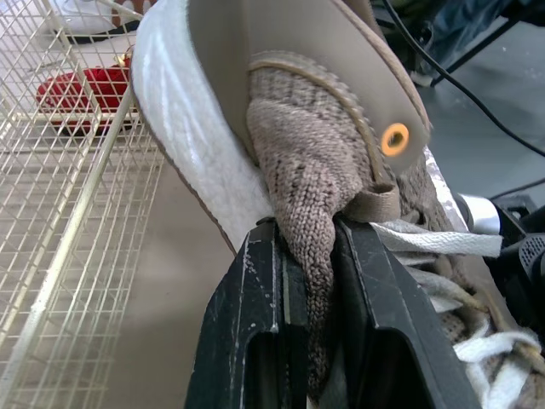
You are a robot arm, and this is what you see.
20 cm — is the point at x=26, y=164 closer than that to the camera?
nope
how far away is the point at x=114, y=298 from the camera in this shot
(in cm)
21 cm
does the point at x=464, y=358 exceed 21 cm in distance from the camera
nope
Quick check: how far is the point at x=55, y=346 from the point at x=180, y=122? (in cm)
17 cm
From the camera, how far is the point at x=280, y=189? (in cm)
7 cm
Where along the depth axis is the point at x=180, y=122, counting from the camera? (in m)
0.10 m
